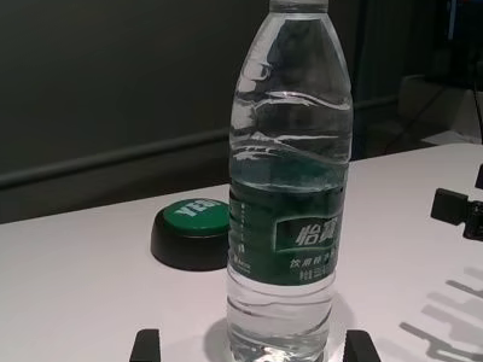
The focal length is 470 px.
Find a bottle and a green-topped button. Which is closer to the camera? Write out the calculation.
Bottle: at (292, 107), depth ≈ 22.2 cm
Green-topped button: at (190, 233), depth ≈ 39.2 cm
Compare the depths: 22.2 < 39.2
Closer: bottle
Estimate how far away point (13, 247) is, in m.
0.430
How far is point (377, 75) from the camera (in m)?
1.418
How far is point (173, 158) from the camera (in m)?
1.129
